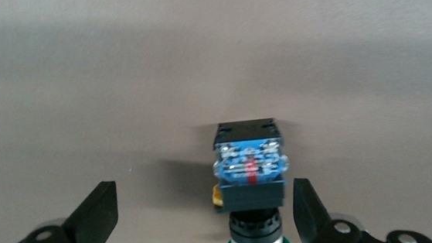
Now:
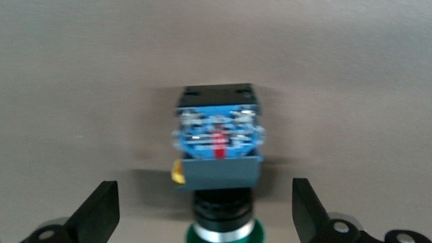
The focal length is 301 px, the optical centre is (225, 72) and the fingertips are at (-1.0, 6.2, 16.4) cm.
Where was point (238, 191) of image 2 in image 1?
[269, 211]
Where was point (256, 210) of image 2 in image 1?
[284, 226]
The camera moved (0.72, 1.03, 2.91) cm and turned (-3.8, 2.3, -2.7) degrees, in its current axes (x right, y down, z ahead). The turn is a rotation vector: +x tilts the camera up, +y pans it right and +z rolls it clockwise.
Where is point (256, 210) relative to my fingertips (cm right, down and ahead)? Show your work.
Match in image 1: (284, 226)
Lens distortion: small
With the camera's turn undone = (284, 226) rotated by (3.8, -2.3, 2.7) degrees = (263, 203)
Disparity in x = 263 - 256 = 7 px, too small to triangulate
Estimated depth ≈ 16.3 cm
Right of the camera = (x - centre x) × depth / focal length = (256 - 225) × 16.3 / 301 = 1.7 cm
Down from the camera = (y - centre y) × depth / focal length = (210 - 72) × 16.3 / 301 = 7.5 cm
From the fingertips = (right, down, depth) - fingertips = (1.7, 7.5, 16.3) - (-1.0, 6.2, 16.4) = (2.7, 1.3, -0.1) cm
Is that point where the fingertips would close? maybe
